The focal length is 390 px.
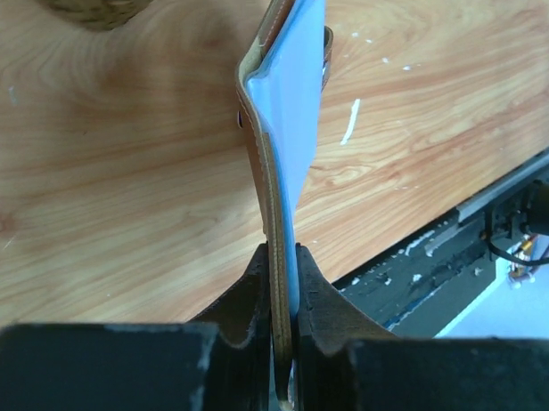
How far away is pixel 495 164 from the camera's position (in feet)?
1.34

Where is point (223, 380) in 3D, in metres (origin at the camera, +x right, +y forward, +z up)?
(-0.004, 0.032, -0.015)

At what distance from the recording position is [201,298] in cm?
21.9

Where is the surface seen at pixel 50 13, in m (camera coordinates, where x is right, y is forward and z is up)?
(-0.089, 0.154, 0.076)

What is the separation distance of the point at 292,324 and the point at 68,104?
5.50 inches

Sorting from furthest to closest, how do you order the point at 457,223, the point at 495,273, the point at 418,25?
the point at 495,273 > the point at 457,223 > the point at 418,25

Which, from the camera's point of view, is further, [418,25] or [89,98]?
[418,25]

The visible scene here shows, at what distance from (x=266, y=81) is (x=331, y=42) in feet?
0.45

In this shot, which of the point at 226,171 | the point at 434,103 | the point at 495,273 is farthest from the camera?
the point at 495,273

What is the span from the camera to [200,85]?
19.6 centimetres

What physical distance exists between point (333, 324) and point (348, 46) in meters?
0.22

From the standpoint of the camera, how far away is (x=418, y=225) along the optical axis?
0.34m

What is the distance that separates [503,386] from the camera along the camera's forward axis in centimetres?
3.1

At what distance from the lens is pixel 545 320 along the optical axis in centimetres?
61.5

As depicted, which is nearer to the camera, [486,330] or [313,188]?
[313,188]

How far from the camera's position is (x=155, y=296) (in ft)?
0.66

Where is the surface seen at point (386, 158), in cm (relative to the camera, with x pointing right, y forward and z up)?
(8.6, 29.4, 3.6)

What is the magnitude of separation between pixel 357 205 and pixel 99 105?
18.4 cm

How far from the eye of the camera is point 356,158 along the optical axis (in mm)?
274

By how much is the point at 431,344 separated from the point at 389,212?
11.30 inches

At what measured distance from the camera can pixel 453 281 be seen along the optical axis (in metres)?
0.39

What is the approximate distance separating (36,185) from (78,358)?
0.507 feet
